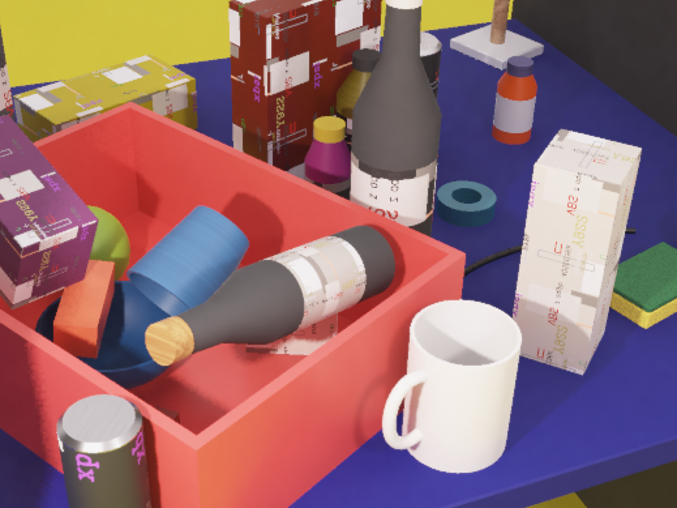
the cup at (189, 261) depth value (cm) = 87.0
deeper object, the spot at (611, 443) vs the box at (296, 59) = box at (296, 59)
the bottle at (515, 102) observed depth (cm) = 127.5
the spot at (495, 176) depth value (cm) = 124.0
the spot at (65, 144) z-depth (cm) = 104.4
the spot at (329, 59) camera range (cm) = 115.1
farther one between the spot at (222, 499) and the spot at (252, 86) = spot at (252, 86)
